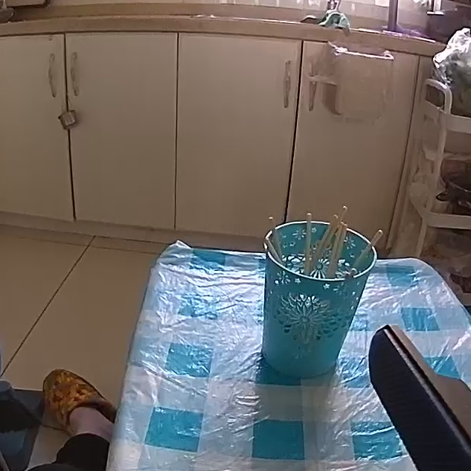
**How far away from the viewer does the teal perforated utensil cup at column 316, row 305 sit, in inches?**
18.2 in

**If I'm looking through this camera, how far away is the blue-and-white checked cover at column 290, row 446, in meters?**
0.425 m

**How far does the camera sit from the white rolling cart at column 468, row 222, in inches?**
44.1 in

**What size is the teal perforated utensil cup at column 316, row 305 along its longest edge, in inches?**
7.6 in

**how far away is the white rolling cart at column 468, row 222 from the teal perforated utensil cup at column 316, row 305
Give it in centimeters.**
94.1 cm

